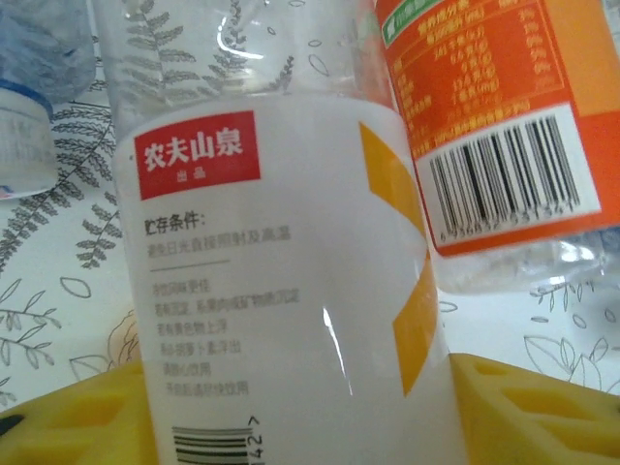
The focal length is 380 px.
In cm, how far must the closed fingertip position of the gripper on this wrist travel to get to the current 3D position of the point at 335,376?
3.6

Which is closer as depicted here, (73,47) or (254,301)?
(254,301)

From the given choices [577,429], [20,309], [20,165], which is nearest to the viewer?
[577,429]

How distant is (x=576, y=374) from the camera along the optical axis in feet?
0.480

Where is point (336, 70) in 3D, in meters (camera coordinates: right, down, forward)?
(0.008, -0.058, 0.134)

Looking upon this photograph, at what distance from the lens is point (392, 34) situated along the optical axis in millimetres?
95

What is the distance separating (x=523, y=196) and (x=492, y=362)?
3.7 cm

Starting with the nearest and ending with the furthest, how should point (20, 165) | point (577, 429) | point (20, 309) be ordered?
1. point (577, 429)
2. point (20, 165)
3. point (20, 309)

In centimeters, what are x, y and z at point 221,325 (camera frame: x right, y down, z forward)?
(-1.4, 1.4, 5.9)

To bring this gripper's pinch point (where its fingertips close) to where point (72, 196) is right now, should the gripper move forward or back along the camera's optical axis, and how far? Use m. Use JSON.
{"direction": "forward", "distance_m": 0.017}

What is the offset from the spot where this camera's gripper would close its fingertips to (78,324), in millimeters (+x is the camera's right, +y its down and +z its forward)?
(-70, -8, 15)

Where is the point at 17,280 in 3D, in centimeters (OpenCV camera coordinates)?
(-8.4, 1.3, 10.6)

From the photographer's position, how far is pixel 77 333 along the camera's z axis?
0.355ft

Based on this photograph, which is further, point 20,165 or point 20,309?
point 20,309

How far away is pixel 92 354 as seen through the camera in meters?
0.109

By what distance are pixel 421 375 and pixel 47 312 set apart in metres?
0.104

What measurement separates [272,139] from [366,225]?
0.021 meters

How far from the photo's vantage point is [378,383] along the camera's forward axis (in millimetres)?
62

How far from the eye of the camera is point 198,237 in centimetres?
6.0

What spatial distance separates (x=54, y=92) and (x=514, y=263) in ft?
0.543

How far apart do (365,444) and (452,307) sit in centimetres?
8.8

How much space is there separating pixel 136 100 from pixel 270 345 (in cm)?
9.7

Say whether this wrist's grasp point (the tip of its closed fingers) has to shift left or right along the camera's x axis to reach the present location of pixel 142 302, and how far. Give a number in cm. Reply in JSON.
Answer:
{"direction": "left", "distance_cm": 3.1}

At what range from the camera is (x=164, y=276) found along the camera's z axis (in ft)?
0.202

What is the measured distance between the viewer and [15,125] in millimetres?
78

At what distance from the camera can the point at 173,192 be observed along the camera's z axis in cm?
6.1

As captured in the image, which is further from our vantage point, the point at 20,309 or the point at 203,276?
the point at 20,309
